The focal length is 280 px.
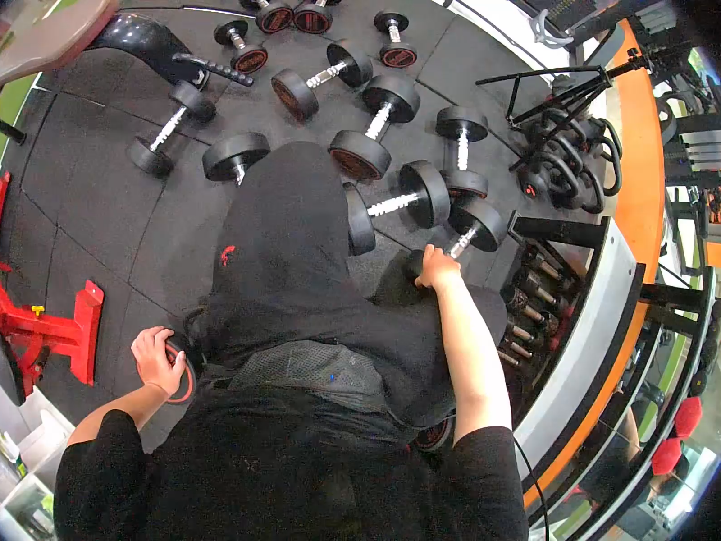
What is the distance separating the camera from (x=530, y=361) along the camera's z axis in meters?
0.858

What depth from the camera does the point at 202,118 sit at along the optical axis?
62.8cm

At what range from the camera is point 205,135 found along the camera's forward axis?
0.636m

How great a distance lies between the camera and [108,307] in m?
0.647

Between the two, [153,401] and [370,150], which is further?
[370,150]

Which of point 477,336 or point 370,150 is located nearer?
point 477,336

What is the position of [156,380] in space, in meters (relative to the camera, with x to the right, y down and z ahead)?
(-0.416, 0.229, 0.424)

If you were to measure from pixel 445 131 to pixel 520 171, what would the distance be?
0.319m

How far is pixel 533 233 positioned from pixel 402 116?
0.576m

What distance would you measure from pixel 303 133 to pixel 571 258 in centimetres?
98.2

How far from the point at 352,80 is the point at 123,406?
0.936 m

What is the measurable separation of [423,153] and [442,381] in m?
0.622

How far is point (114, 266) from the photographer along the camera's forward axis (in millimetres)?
641

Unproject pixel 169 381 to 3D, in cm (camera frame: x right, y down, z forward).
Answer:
(-38.4, 22.9, 43.1)

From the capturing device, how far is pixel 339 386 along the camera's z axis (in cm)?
32.5

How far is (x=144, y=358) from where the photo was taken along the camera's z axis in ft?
1.381

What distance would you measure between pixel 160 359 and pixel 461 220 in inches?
32.79

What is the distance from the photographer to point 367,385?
0.349 m

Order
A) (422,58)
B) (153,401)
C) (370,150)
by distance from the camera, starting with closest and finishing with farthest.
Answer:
1. (153,401)
2. (370,150)
3. (422,58)

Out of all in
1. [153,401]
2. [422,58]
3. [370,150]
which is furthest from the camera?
[422,58]

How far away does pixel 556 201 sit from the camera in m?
0.781

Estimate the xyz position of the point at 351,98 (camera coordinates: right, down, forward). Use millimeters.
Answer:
(-18, -538, 746)

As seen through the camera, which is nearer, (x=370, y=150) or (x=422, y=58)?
(x=370, y=150)
